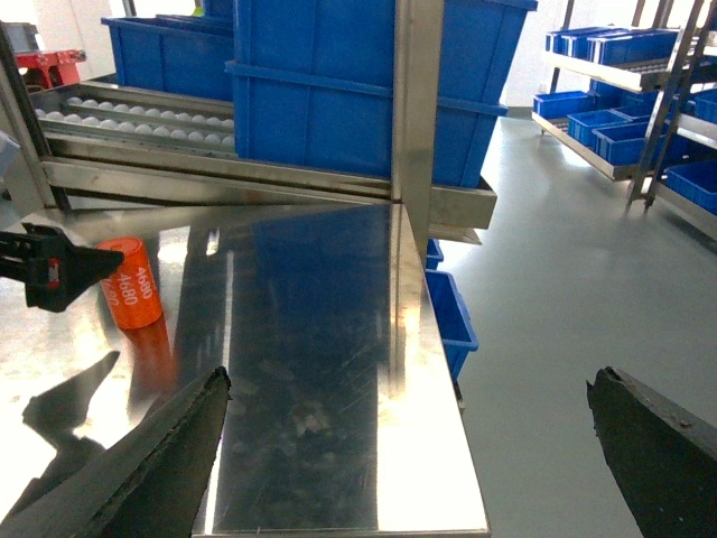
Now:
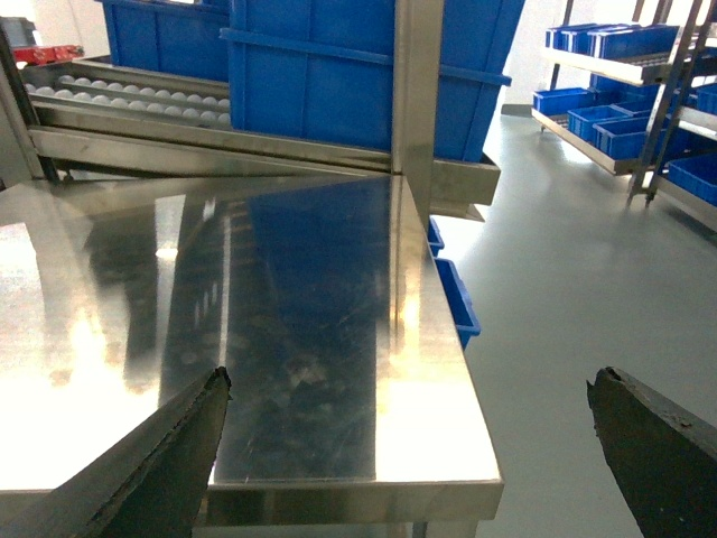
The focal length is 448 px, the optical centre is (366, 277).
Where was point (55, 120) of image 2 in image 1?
[66, 150]
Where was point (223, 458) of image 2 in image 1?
[236, 509]
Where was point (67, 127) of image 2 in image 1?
[78, 157]
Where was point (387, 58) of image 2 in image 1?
[387, 91]
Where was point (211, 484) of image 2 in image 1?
[226, 535]
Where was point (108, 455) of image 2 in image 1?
on the gripper
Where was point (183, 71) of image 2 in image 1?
[187, 90]
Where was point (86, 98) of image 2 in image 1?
[94, 122]
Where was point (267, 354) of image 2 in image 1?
[274, 401]
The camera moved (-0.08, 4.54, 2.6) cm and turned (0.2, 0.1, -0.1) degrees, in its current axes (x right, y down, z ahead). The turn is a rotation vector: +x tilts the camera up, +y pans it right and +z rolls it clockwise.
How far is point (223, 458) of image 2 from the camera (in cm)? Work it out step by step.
In image 1: (236, 509)
Lens distortion: small
With the camera's turn undone = (236, 509) rotated by (-0.2, -0.1, 0.1) degrees = (235, 511)
Shift in y = 511 - 458 = 53 px
Pixels from centre = 511 - 277 = 234 px
Depth = (focal length * move down - pixels from centre * move ahead) / shift = (448 * 4.54 - 234 * 2.6) / 53 = (2033.92 - 608.4) / 53 = 1425.52 / 53 = 26.9 cm
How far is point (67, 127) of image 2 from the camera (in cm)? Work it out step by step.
In image 1: (78, 157)
Lens distortion: small
With the camera's turn undone = (78, 157) rotated by (-0.2, -0.1, 0.1) degrees = (77, 158)
Shift in y = 158 - 127 = 31 px
Pixels from centre = 158 - 277 = -119 px
Depth = (focal length * move down - pixels from centre * move ahead) / shift = (448 * 4.54 - (-119) * 2.6) / 31 = (2033.92 - (-309.4)) / 31 = 2343.32 / 31 = 75.6 cm
